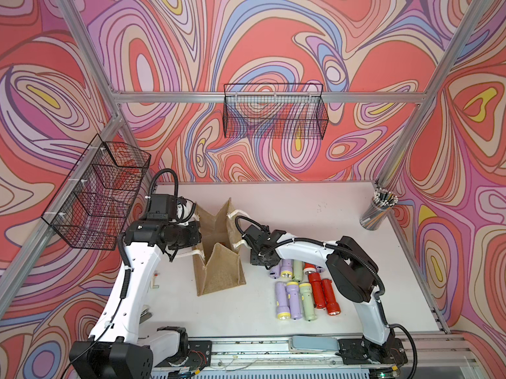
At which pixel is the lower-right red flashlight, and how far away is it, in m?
(333, 307), 0.817 m
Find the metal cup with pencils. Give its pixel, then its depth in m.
(382, 201), 0.920 m
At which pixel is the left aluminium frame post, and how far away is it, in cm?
(121, 113), 94.6 cm
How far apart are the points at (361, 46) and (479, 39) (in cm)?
32.8
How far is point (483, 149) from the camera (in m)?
0.701
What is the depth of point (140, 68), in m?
0.844
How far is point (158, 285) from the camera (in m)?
0.894
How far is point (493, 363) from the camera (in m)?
0.682
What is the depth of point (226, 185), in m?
1.264
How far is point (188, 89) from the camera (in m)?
0.908
